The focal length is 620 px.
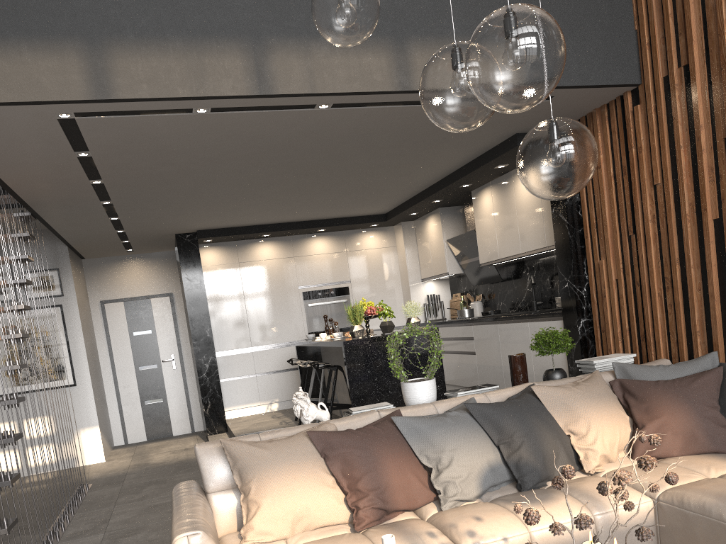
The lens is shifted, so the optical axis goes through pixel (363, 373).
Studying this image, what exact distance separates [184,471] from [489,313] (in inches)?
150

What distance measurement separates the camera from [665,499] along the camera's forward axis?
109 inches

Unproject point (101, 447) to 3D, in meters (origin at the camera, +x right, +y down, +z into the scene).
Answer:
(-3.22, 0.92, 7.63)

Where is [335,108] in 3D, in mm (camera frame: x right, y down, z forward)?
(-171, -1664, 3894)

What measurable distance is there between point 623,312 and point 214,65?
333cm

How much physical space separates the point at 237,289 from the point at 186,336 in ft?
4.55

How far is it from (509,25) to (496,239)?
5.24 metres

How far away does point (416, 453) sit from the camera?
3.08 metres

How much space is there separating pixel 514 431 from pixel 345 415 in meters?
1.06

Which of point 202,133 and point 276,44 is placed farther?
point 202,133

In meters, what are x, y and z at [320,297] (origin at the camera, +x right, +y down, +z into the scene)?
(-0.58, -1.03, 8.47)

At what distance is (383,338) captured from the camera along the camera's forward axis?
17.8 feet

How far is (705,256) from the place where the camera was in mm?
3963

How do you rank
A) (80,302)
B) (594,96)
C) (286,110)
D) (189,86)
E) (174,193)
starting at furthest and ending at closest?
(80,302) → (174,193) → (594,96) → (286,110) → (189,86)

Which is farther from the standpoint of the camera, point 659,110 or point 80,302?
point 80,302

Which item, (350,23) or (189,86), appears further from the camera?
(189,86)

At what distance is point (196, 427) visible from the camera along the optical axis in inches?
359

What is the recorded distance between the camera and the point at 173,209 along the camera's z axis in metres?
6.16

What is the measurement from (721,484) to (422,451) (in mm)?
1329

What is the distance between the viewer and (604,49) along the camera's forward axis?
4128mm

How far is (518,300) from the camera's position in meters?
7.05

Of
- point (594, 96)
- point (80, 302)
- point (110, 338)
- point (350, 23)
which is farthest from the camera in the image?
point (110, 338)

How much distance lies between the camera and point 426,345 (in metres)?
5.56
